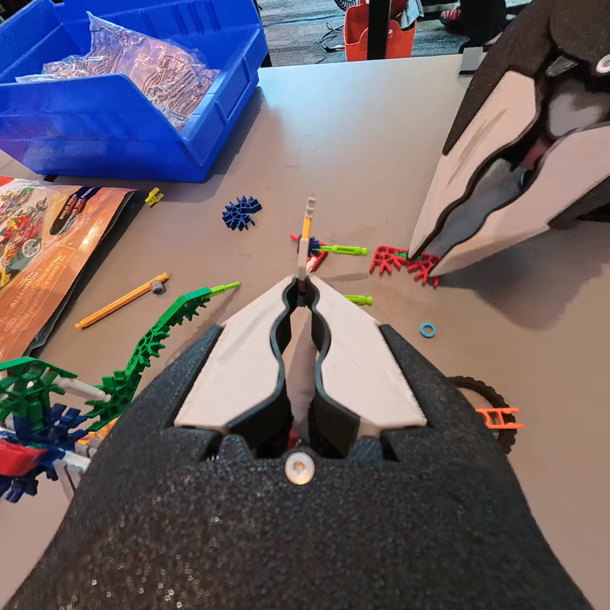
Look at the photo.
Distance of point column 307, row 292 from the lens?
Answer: 0.125 metres.
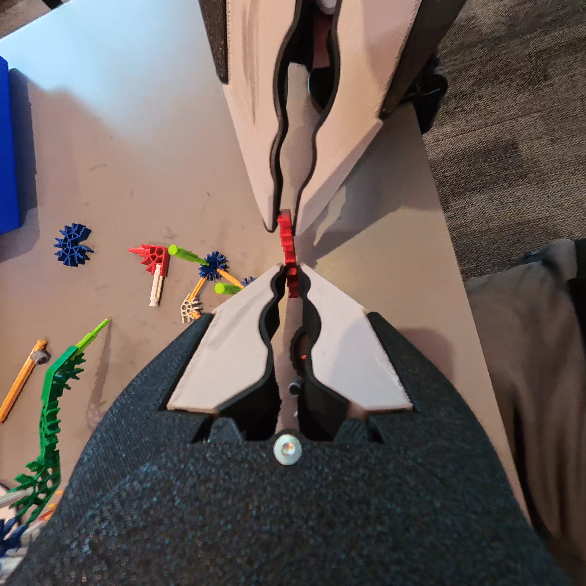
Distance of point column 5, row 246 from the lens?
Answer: 0.238 metres.
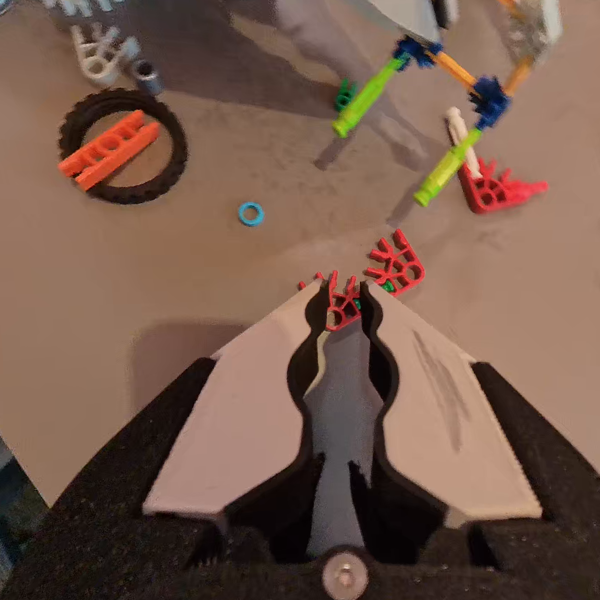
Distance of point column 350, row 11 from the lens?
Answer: 0.186 metres.
